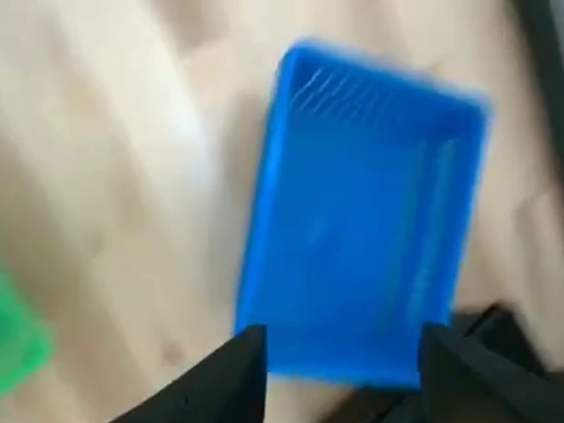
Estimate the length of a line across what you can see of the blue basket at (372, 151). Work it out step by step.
Physical size ~ 15.7 cm
Opposite edges: (329, 379), (388, 69)
Size in the image = sqrt((388 - 329)**2 + (379 - 69)**2) = 316 px
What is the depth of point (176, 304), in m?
0.27
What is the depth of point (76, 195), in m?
0.25
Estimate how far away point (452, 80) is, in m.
0.31
